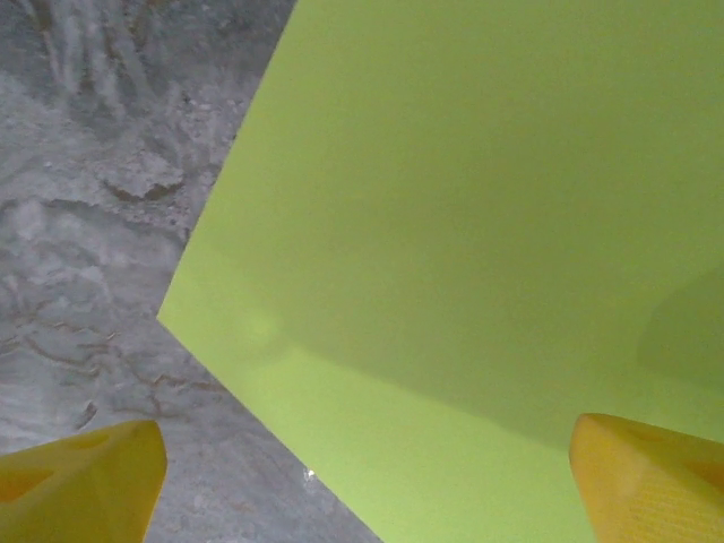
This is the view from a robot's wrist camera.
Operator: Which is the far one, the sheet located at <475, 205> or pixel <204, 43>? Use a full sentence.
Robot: Of the sheet located at <475, 205> and pixel <204, 43>, the one with the larger depth is pixel <204, 43>.
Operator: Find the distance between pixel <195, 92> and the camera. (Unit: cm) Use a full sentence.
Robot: The estimated depth of pixel <195, 92> from the camera is 13.7 centimeters.
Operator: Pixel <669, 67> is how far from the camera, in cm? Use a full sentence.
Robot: The estimated depth of pixel <669, 67> from the camera is 8.8 centimeters.
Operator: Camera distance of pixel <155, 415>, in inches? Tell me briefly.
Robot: Pixel <155, 415> has a depth from the camera of 7.2 inches.
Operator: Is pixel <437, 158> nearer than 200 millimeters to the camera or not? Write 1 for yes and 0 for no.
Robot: 1
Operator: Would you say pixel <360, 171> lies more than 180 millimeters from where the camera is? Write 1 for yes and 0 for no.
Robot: 0
